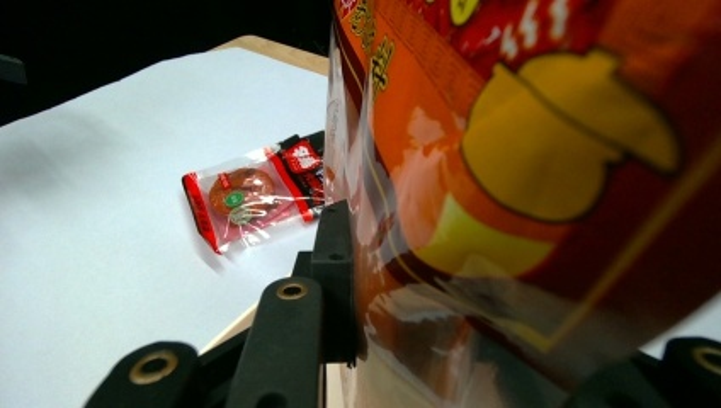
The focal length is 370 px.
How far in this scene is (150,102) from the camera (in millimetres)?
520

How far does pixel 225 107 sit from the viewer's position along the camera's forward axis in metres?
0.49

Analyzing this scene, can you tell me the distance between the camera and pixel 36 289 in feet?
1.00

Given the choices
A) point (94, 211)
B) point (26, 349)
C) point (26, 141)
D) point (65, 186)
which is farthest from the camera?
point (26, 141)

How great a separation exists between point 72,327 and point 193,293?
0.09 metres

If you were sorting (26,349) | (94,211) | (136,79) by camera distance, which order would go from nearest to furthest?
(26,349)
(94,211)
(136,79)

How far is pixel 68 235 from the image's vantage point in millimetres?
347

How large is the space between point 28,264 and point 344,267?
378mm

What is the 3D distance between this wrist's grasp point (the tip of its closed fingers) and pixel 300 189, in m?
0.24

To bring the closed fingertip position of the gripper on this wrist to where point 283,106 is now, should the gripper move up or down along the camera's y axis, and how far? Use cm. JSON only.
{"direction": "up", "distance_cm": 13.4}

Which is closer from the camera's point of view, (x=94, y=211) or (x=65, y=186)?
(x=94, y=211)

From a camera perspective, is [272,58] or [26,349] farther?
[272,58]

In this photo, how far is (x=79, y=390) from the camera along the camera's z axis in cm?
24.2

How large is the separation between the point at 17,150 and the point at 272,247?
0.39m

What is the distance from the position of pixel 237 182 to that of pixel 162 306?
0.404 feet

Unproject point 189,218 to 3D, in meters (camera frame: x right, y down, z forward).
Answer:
(-0.161, 0.014, 0.348)

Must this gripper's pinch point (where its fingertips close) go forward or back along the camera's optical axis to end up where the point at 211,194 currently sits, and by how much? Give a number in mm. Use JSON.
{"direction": "forward", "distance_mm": 230}

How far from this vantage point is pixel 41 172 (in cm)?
42.2

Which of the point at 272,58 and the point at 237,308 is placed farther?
the point at 272,58

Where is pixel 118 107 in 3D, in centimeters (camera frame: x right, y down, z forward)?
(-34.0, -13.5, 51.6)

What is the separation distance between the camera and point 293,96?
19.65 inches

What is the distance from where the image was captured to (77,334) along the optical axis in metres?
0.27

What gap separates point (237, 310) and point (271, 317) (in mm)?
228

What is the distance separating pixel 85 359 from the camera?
0.26m

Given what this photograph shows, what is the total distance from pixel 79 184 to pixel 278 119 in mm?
229

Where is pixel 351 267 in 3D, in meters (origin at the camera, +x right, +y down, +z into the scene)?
(-0.002, 0.015, 0.086)

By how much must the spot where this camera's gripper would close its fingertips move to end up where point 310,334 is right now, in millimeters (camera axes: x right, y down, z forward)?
(-17, 16, -49)
